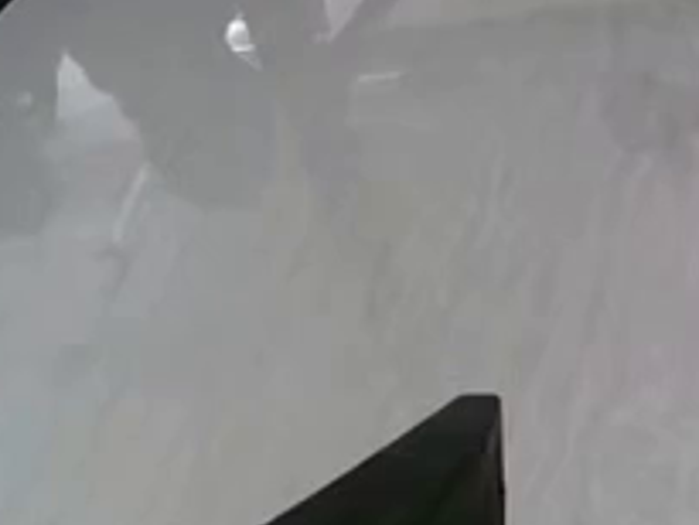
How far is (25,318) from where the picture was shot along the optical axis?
371 mm

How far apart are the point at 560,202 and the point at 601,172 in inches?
0.73

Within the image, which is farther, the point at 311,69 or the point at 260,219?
the point at 311,69

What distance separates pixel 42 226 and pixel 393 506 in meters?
0.344

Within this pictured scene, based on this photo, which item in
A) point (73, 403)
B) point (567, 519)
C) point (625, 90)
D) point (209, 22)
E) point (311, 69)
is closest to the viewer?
point (567, 519)

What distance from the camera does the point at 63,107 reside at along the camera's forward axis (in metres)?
0.476

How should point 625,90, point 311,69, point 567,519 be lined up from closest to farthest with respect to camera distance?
1. point 567,519
2. point 625,90
3. point 311,69

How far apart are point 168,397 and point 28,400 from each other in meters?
0.042

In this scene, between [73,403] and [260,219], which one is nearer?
[73,403]

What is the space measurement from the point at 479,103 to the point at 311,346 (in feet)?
0.393

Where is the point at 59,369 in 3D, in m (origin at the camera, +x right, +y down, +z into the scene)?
(-0.079, 0.031, 0.346)

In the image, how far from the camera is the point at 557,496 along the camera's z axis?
253mm

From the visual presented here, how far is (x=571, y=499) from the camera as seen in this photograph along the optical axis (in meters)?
0.251

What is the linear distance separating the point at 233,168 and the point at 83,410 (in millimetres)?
110

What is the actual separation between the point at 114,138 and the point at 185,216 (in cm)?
7.1

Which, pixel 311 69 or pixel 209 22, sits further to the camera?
pixel 209 22

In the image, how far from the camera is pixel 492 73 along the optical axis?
15.95 inches

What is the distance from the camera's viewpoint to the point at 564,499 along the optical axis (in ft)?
0.824

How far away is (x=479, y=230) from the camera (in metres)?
0.336

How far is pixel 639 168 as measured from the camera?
1.105 feet

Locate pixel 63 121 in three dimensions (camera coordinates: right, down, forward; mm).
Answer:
(-105, -55, 465)

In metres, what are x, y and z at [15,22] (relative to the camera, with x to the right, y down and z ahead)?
(-0.146, -0.110, 0.557)

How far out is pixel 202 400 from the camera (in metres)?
0.317
